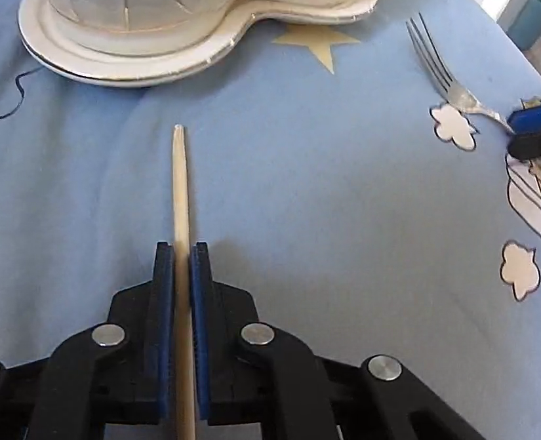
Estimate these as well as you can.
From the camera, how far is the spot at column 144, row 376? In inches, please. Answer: 2.9 inches
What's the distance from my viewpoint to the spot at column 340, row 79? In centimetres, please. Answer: 18.3 centimetres
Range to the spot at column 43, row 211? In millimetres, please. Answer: 118 millimetres
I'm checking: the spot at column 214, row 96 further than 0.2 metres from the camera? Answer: no
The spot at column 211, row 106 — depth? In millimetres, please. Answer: 155 millimetres
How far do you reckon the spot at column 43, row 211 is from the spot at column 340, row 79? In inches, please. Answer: 5.6 inches
